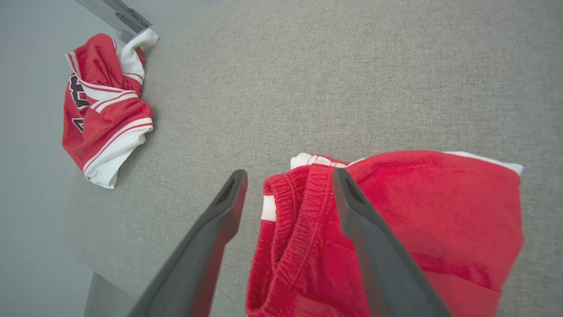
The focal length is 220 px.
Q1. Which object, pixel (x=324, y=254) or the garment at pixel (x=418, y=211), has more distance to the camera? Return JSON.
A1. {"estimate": "pixel (x=324, y=254)"}

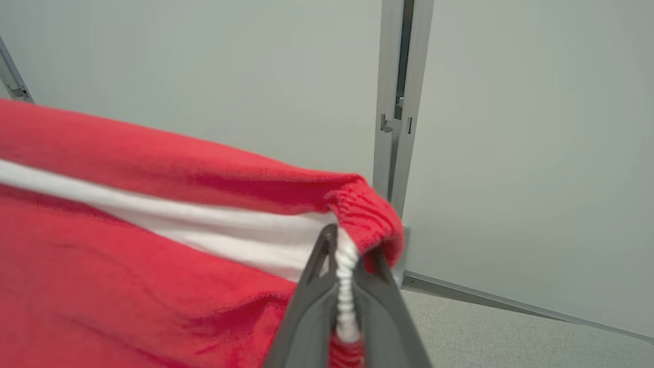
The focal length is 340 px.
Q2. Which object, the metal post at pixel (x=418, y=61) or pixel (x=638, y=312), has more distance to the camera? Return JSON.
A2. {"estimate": "pixel (x=638, y=312)"}

